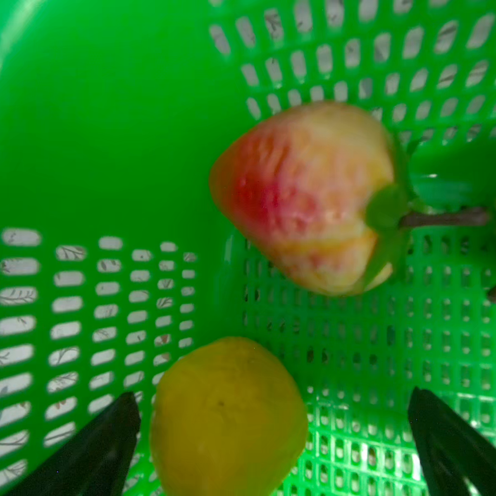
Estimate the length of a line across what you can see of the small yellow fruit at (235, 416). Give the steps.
Real span ≈ 5.5 cm
Edge pixels: (152, 416), (306, 416)
Apparent span = 306 − 152 = 154 px
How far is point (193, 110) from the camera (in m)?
0.088
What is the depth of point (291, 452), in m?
0.097
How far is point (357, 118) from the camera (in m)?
0.071
